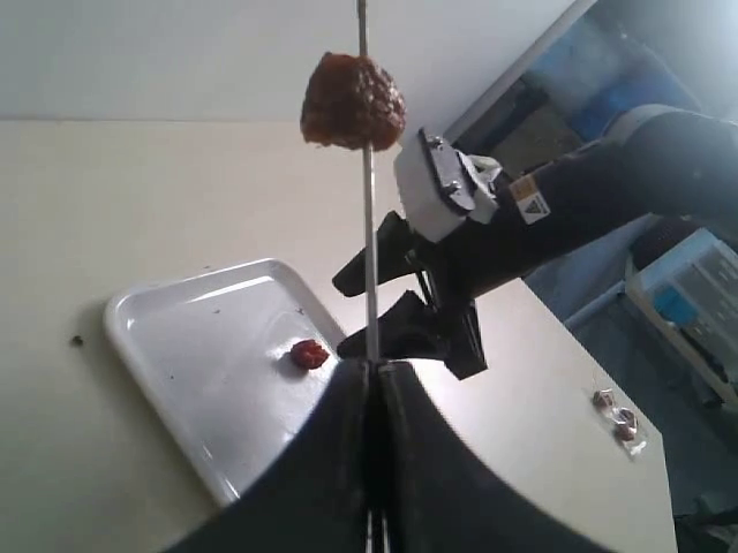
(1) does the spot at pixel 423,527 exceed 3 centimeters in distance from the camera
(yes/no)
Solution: Yes
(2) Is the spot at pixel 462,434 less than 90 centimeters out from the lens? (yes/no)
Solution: Yes
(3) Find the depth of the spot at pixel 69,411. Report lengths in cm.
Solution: 28 centimeters
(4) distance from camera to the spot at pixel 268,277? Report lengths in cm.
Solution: 47 centimeters
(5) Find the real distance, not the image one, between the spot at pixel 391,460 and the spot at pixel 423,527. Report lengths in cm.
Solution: 2 centimeters
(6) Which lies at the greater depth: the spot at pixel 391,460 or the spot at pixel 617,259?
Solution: The spot at pixel 617,259
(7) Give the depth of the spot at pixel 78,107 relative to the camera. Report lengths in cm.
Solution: 43 centimeters
